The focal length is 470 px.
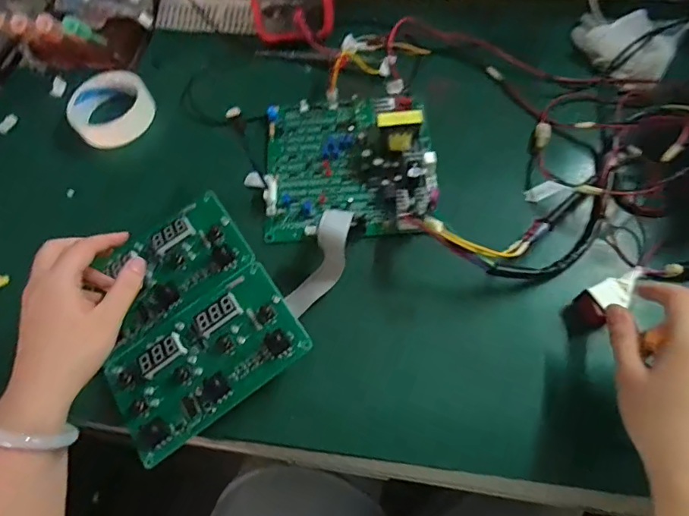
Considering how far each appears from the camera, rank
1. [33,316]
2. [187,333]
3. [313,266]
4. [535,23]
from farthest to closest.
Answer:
[535,23]
[313,266]
[187,333]
[33,316]

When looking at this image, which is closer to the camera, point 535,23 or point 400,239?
point 400,239

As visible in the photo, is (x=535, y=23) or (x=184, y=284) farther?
(x=535, y=23)

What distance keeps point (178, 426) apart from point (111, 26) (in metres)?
0.510

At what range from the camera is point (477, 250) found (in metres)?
0.404

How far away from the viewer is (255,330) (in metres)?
0.404

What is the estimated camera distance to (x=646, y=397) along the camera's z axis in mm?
316

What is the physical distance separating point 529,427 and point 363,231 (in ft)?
0.758

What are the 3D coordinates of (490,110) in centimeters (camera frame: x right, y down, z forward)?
(21.5, -21.8, 68.8)

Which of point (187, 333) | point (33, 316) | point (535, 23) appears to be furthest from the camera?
point (535, 23)

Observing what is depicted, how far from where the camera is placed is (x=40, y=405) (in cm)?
32.0

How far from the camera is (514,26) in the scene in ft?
1.907

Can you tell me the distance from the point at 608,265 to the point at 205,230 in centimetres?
38.3

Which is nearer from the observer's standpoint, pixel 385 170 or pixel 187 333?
pixel 187 333

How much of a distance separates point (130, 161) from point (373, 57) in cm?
31.1

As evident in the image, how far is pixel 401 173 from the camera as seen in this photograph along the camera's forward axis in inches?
18.92

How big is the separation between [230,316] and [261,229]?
0.362ft

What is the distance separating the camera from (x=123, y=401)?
0.399m

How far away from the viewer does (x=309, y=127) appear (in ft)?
1.753

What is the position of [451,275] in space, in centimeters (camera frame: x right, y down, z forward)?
(10.3, 1.7, 45.2)

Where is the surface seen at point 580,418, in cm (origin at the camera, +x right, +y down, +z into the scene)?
(19.8, 13.5, 39.1)

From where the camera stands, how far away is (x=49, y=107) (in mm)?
581

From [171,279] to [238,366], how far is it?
11.0cm
